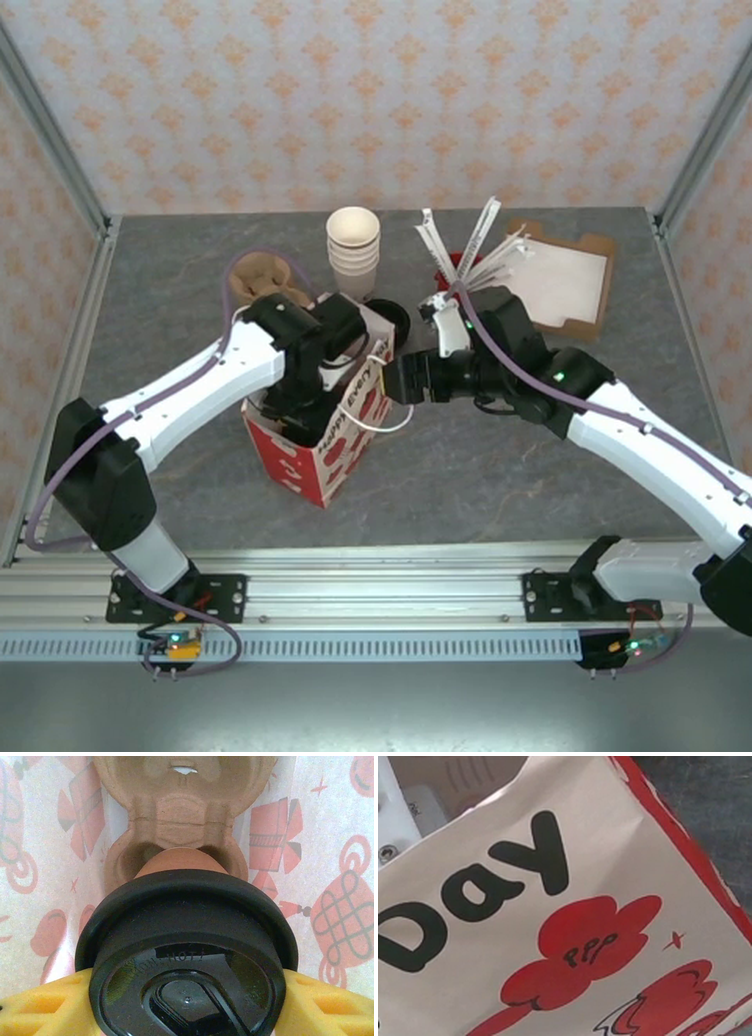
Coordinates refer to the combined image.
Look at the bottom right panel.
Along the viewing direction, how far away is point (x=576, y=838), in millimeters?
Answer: Estimated at 94 millimeters.
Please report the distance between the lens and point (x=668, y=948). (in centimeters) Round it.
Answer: It's roughly 15 centimeters from the lens.
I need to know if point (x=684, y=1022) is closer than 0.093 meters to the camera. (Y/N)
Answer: N.
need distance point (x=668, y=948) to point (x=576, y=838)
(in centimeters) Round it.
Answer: About 7 centimeters, straight-line.
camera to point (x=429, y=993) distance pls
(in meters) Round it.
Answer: I'd say 0.11 meters.
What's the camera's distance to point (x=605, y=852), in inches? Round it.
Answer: Its depth is about 4 inches.
